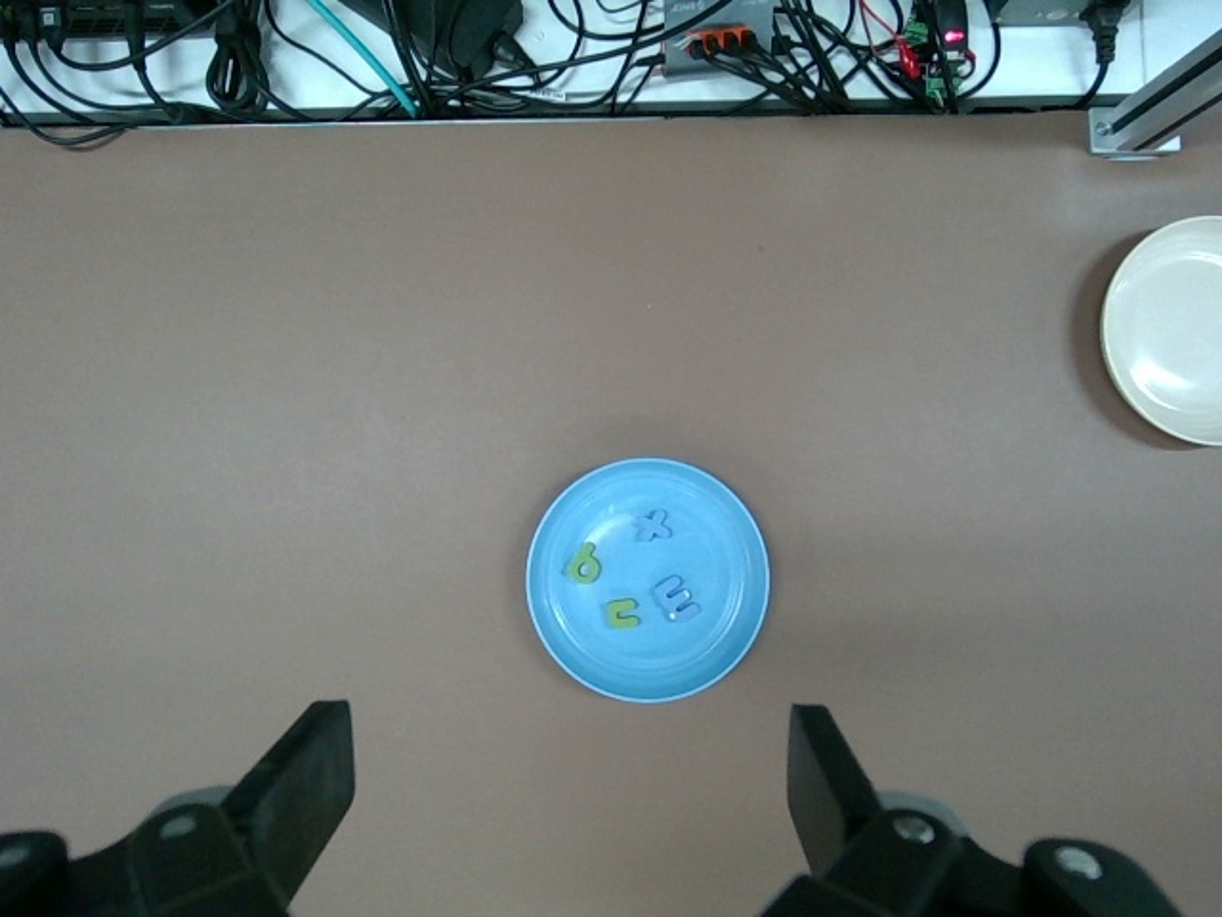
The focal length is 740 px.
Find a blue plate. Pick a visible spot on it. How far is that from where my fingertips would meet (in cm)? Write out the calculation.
Where the fingertips would meet: at (570, 746), depth ≈ 16.4 cm
Blue plate: at (646, 564), depth ≈ 62.8 cm
Ahead = object depth − fingertip depth = 62.8 − 16.4 = 46.4 cm
Right of the fingertips ≈ 3.5 cm
Down from the fingertips ≈ 2.1 cm
Total distance = √(ahead² + right² + down²) = √(46.4² + 3.5² + 2.1²) = 46.6 cm
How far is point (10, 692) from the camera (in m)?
0.615
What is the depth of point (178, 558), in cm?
62.4
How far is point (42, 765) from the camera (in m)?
0.613
